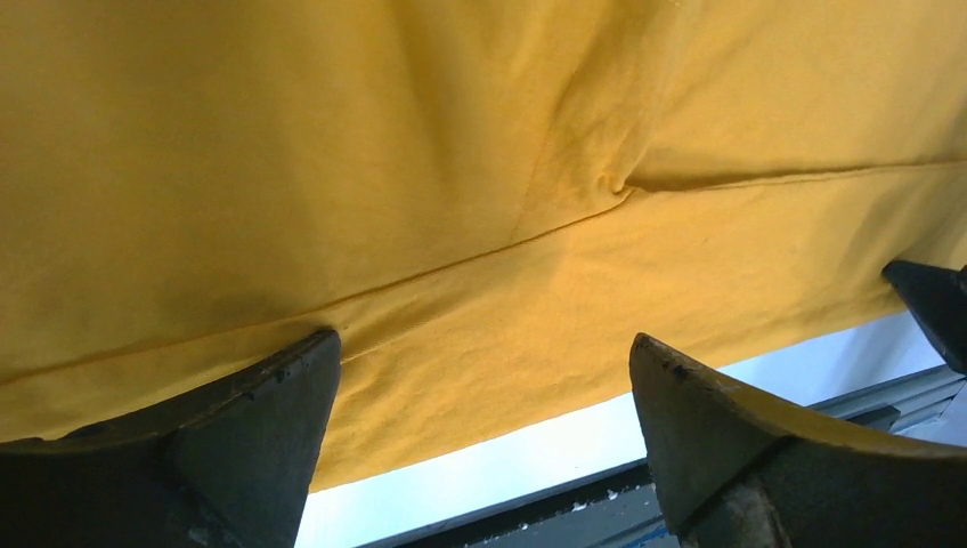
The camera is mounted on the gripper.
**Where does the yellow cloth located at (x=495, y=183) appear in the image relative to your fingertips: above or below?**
above

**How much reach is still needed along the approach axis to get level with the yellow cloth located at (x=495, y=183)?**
approx. 39 mm

